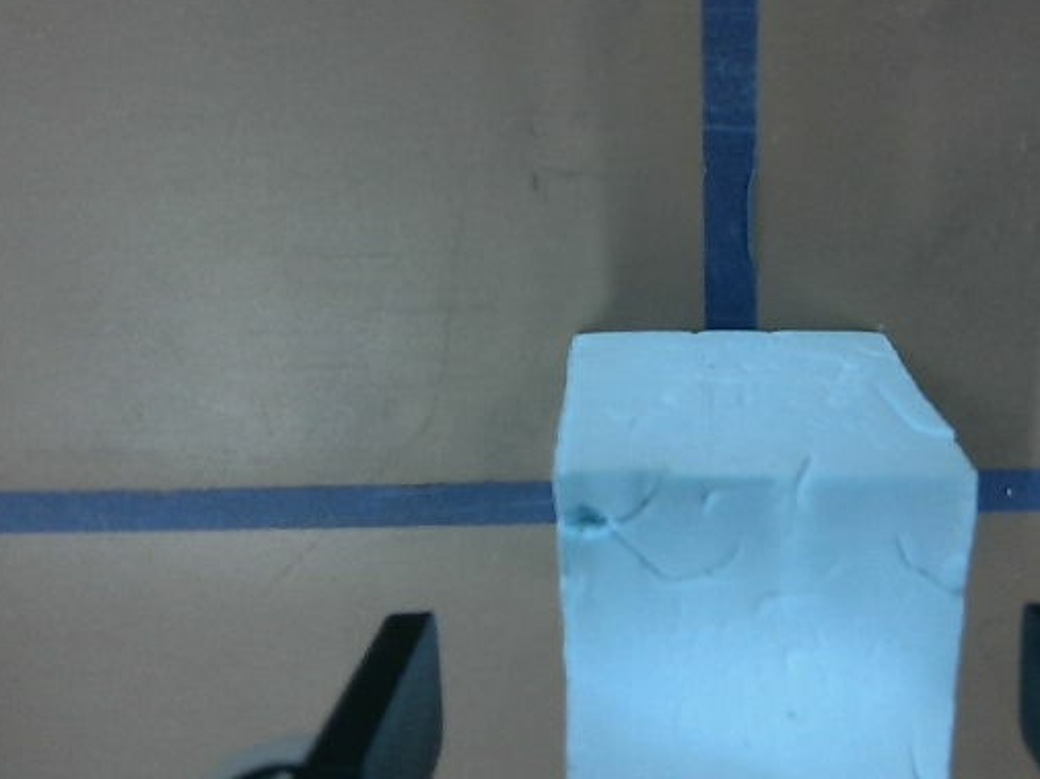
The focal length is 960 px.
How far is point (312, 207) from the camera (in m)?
0.18
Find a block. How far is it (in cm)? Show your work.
Position in the image: (765, 491)
Opposite edges: (561, 555), (968, 555)
Size in pixels = 968 − 561 = 407 px
Real size ≈ 5.8 cm
Depth = focal length × real size ÷ size in pixels = 960 × 5.8 ÷ 407 = 13.7 cm
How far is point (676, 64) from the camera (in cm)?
17.3
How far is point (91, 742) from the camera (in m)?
0.22
